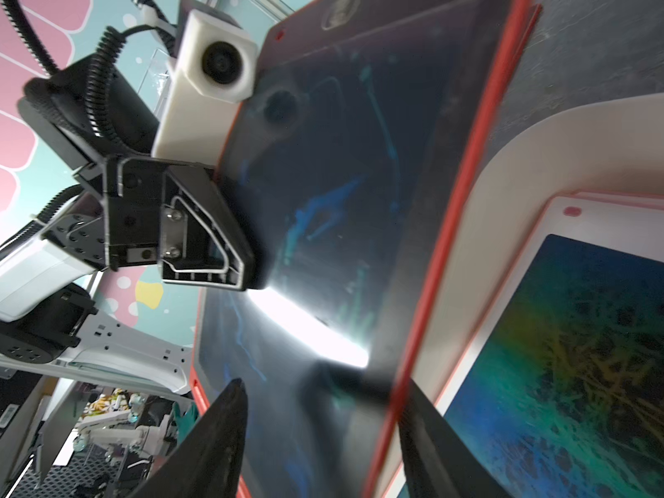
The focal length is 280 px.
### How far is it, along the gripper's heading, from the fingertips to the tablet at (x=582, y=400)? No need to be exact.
I'd say 4cm.

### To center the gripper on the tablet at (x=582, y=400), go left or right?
Right, judging by the image.

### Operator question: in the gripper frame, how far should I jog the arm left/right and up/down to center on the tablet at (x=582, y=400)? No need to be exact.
It's 14cm right and 6cm down.

